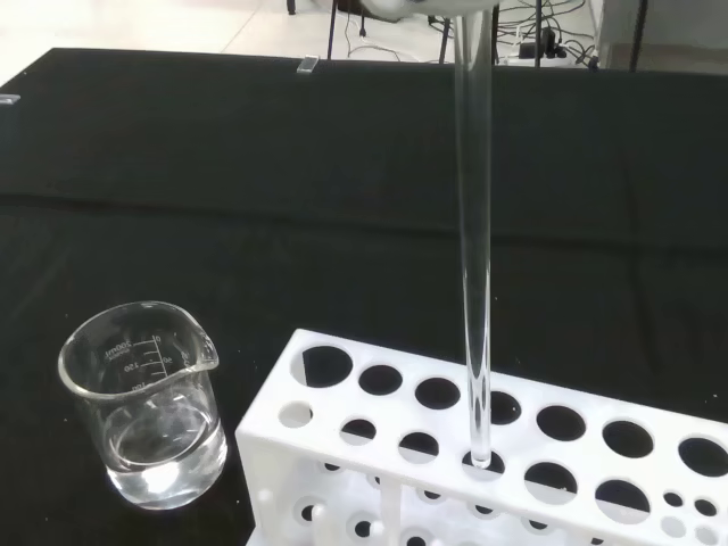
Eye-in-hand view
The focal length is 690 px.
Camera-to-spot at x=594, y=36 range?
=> about 2678 mm
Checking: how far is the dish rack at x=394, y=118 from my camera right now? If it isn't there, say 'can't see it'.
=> can't see it
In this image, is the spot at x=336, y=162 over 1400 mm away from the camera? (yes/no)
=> no
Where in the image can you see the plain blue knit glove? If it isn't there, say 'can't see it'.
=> can't see it
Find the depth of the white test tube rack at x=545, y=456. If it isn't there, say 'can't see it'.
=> about 299 mm
